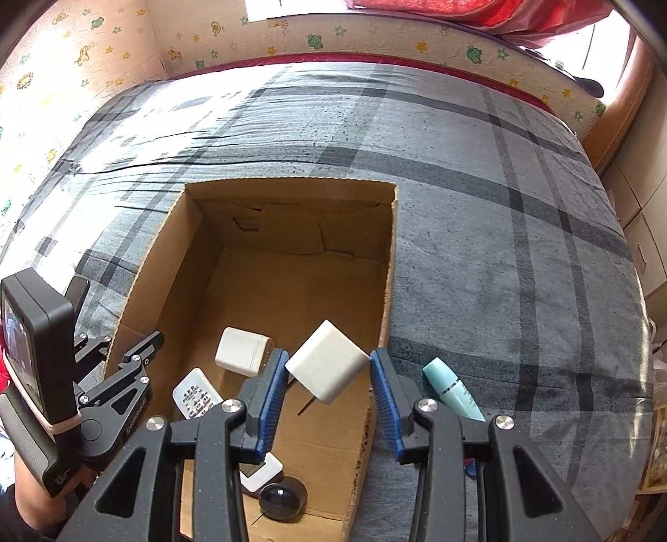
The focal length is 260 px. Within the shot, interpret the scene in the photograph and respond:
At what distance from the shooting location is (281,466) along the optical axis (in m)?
0.189

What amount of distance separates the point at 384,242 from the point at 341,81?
57.4 centimetres

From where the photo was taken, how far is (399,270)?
0.295 m

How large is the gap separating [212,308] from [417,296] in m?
0.234

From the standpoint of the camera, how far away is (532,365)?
8.79 inches

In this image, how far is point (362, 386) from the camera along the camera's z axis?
0.233 metres

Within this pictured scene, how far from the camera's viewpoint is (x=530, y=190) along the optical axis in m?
0.367

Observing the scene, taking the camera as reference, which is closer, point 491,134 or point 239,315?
point 239,315

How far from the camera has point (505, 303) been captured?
267 mm

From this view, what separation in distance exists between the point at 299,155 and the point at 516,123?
22.59 inches

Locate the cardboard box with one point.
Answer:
(389,264)

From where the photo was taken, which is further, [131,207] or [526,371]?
[131,207]

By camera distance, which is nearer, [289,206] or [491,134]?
[289,206]

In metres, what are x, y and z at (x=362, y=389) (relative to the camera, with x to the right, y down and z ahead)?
(0.028, 0.112, 0.231)

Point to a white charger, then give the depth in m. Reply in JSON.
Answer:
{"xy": [328, 367], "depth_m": 0.108}

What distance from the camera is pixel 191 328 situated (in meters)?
0.271

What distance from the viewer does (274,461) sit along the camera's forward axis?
0.190 meters

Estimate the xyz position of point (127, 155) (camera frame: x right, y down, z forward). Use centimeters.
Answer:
(-58.1, -34.1, 52.8)

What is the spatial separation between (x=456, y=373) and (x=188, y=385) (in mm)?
274
